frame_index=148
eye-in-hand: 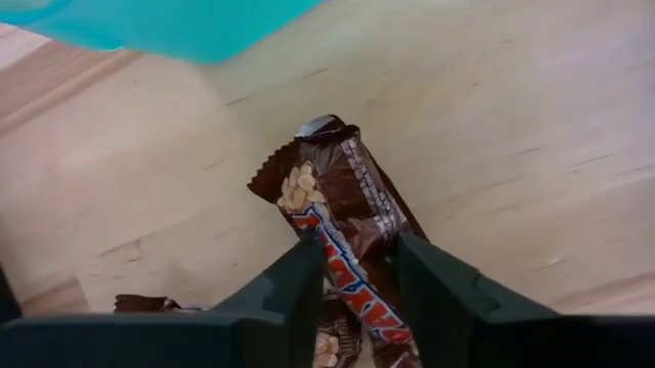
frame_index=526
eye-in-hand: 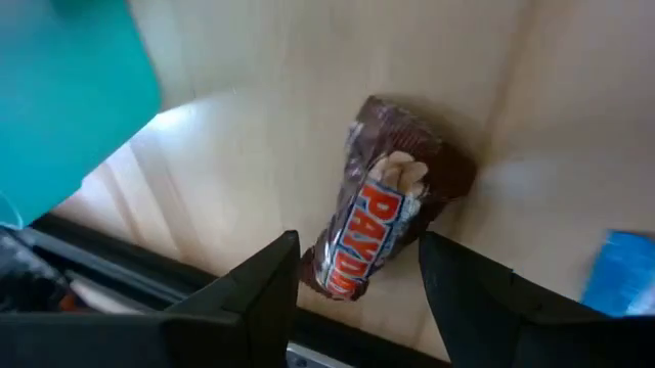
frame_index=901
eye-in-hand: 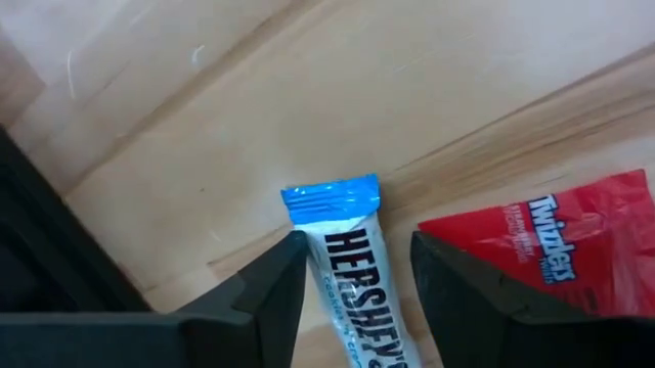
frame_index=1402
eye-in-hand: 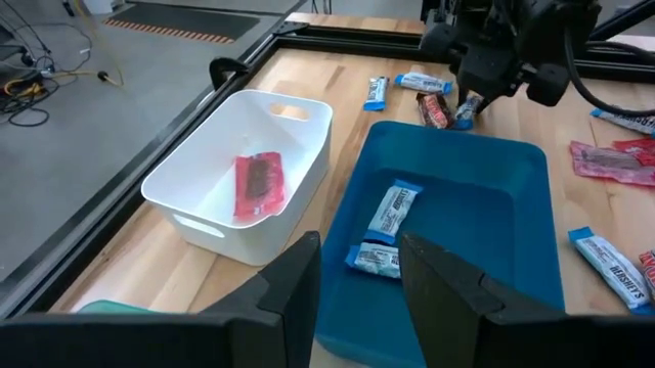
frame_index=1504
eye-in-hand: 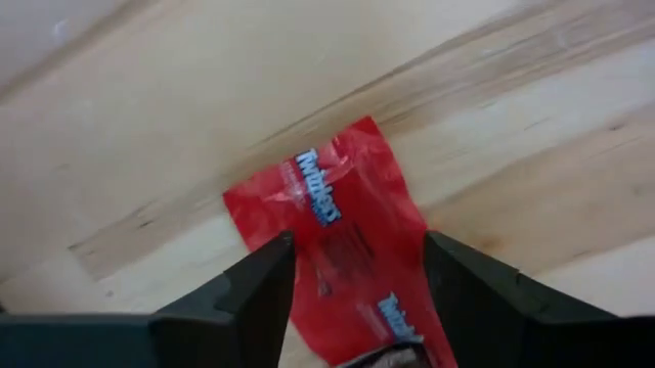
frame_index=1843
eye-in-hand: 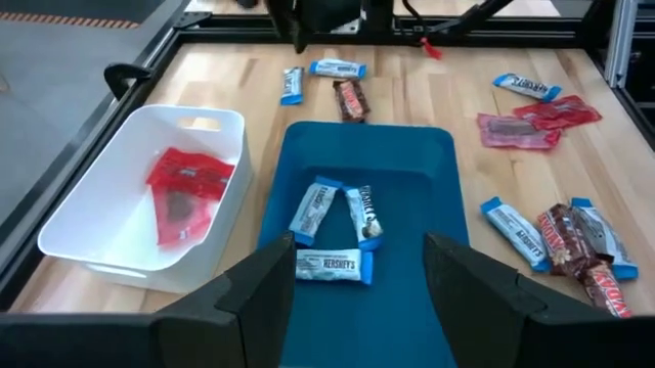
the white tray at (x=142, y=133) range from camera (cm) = 39
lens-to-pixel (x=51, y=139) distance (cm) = 175
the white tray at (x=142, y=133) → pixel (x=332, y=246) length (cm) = 26
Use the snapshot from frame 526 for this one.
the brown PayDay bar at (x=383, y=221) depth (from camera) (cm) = 10
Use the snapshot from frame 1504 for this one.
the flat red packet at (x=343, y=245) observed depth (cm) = 11
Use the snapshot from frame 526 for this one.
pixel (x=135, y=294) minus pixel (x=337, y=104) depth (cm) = 16
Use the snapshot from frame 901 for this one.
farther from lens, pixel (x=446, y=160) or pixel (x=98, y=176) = pixel (x=98, y=176)
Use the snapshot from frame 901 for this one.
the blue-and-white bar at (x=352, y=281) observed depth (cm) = 10
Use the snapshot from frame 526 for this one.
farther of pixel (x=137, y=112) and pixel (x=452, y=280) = pixel (x=137, y=112)
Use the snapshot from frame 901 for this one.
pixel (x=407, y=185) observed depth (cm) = 10
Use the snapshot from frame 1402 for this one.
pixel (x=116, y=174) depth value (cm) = 173
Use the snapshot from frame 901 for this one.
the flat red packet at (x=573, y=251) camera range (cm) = 9
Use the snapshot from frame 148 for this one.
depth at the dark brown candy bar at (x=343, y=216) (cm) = 10
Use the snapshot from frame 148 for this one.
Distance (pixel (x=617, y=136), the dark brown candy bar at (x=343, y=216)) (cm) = 10
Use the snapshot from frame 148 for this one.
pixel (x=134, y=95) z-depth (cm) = 13
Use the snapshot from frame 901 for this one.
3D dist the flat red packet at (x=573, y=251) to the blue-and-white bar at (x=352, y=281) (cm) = 6
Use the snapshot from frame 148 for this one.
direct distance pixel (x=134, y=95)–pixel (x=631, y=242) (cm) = 19
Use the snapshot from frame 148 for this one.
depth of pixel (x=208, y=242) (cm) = 13
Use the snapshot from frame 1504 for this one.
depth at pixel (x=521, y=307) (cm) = 6
